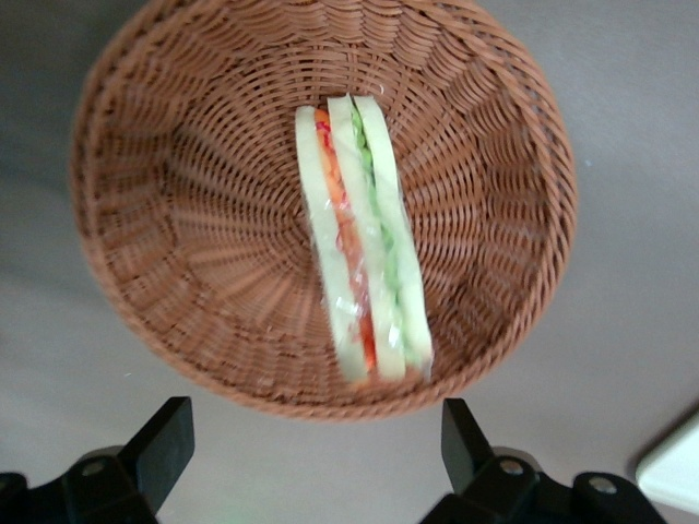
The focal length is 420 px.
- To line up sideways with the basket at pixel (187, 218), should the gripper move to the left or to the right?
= left
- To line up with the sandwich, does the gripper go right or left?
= right
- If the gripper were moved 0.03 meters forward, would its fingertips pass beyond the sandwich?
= no
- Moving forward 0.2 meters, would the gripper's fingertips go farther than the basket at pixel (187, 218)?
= yes
